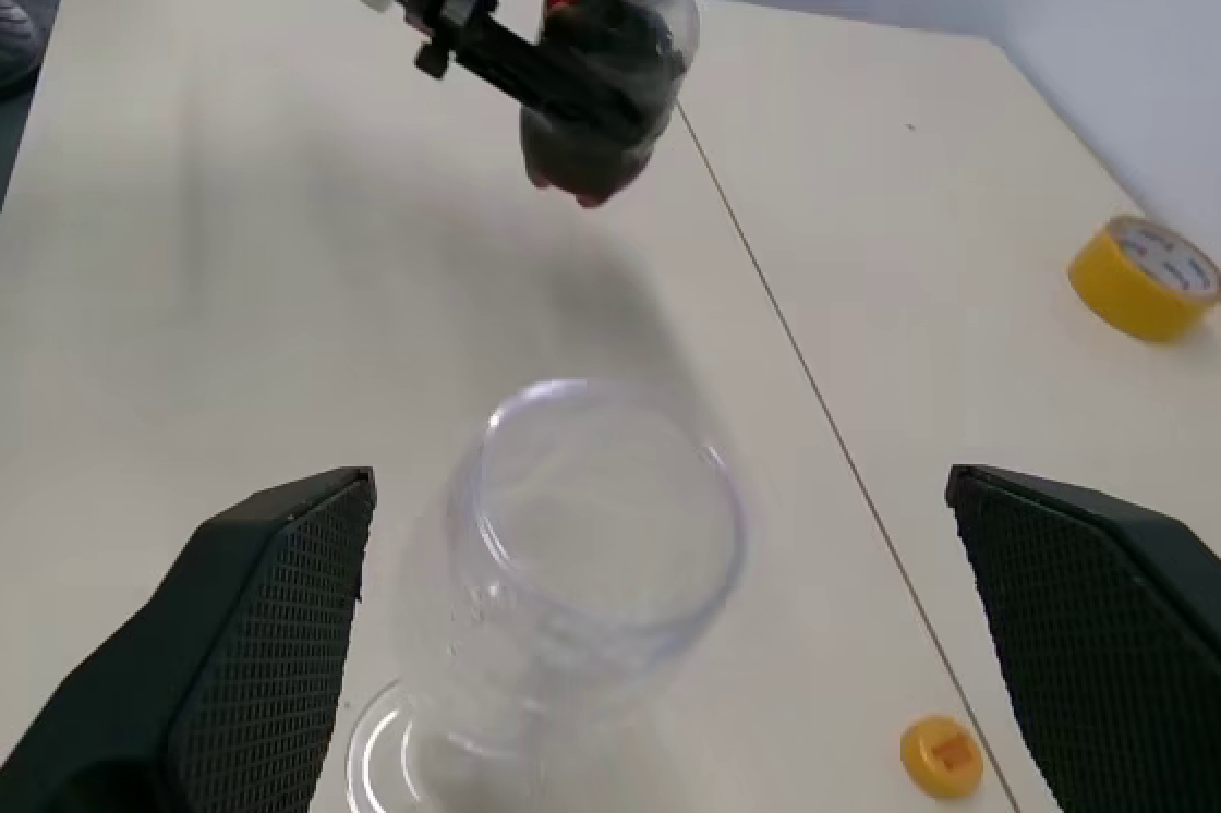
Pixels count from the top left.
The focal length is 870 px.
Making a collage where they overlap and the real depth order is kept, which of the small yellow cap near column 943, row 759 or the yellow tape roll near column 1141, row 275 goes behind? the yellow tape roll
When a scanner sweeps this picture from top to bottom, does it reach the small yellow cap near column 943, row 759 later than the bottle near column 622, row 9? yes
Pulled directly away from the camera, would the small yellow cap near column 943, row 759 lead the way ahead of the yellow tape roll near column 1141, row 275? no
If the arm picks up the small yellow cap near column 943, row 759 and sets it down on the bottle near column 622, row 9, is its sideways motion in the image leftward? yes
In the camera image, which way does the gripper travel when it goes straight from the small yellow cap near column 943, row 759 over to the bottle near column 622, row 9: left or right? left
